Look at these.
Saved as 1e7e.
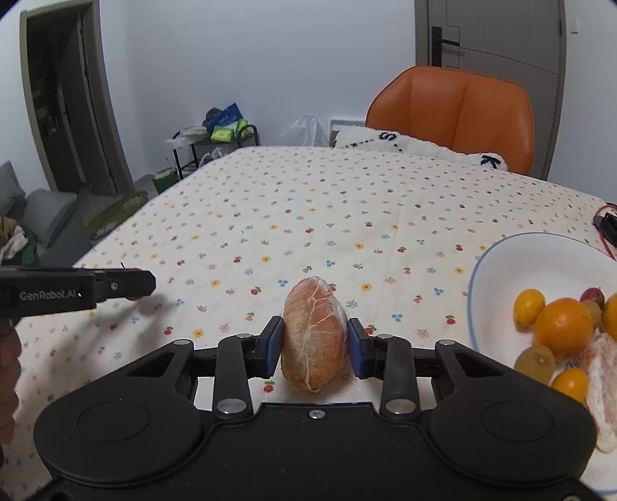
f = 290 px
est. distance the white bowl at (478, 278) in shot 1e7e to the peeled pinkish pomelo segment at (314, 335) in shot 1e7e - 10.7 centimetres
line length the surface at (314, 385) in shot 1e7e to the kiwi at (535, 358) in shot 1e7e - 12.2 centimetres
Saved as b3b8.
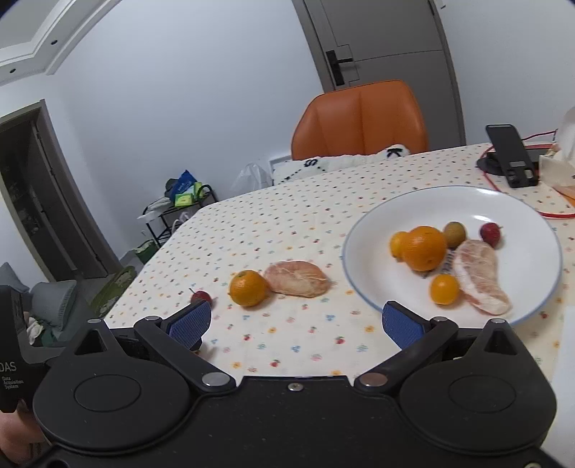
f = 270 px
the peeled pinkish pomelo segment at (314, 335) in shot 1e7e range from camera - 12.2 centimetres
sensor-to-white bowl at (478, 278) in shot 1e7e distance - 15.6 centimetres
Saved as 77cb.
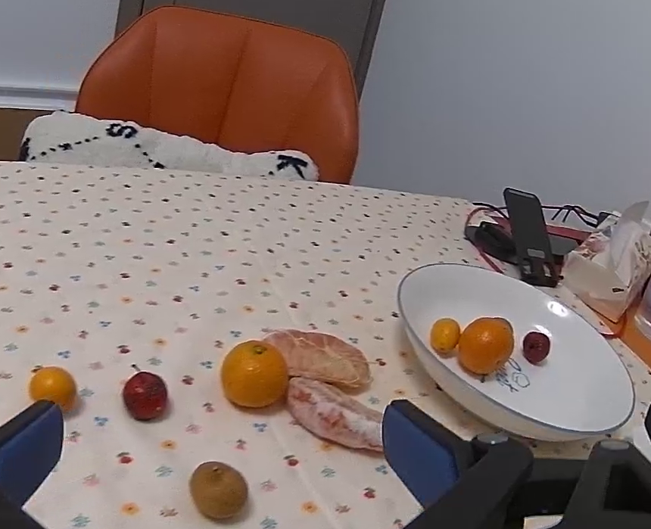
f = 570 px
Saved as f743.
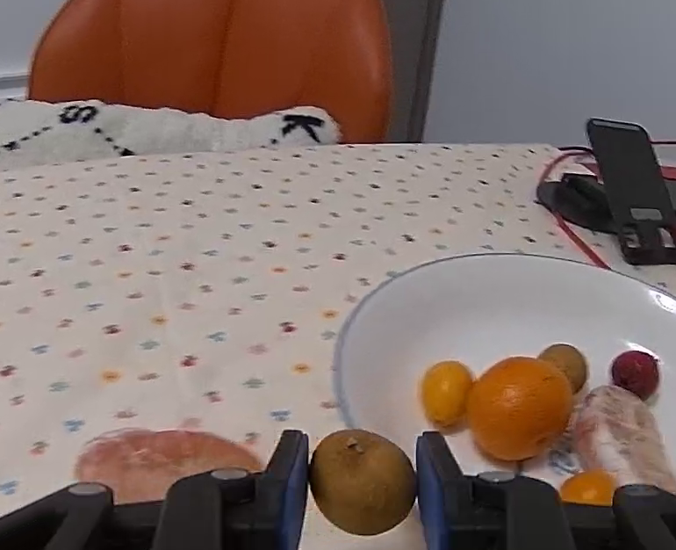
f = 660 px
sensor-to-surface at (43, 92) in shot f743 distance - 76.1 centimetres
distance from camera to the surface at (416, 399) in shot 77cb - 37.0 centimetres
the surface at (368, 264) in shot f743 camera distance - 38.6 centimetres
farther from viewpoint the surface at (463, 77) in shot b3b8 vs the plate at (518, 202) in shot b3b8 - the surface at (463, 77) in shot b3b8
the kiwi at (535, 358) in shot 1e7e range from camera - 11.8 centimetres
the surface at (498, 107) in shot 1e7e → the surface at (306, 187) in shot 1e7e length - 56.6 centimetres
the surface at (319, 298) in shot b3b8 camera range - 25.6 centimetres
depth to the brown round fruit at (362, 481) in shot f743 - 13.5 centimetres
